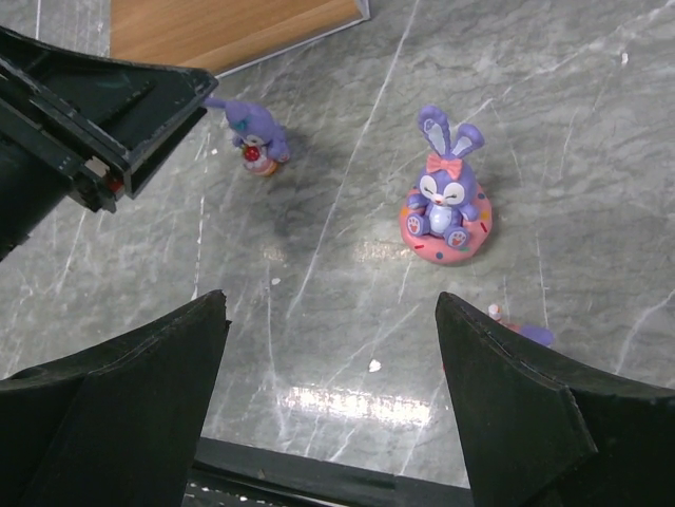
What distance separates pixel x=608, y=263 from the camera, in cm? approximately 25.3 cm
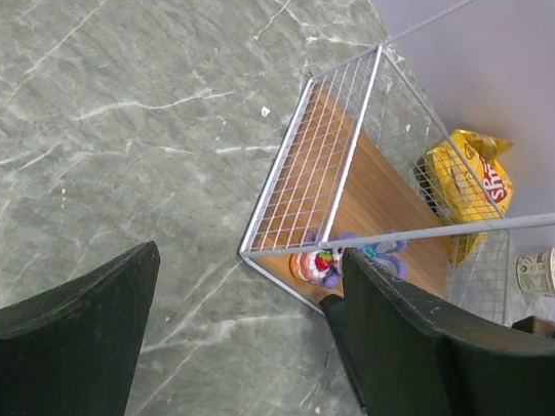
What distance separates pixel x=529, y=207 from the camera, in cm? approximately 68.3 cm
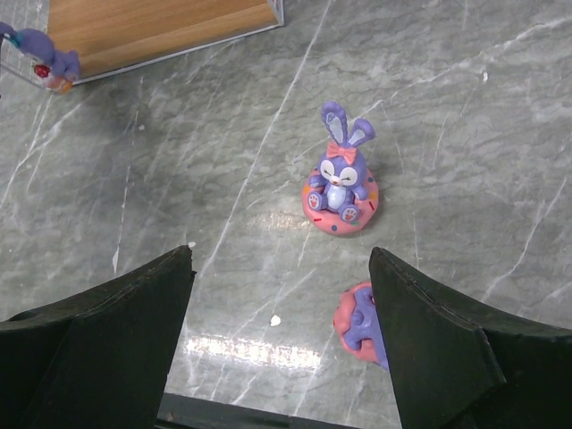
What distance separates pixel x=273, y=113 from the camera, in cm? approximately 33.0 cm
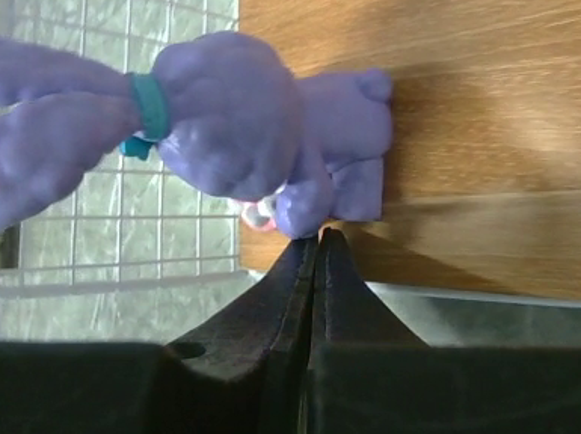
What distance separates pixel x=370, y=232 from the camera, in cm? approximately 14.3 cm
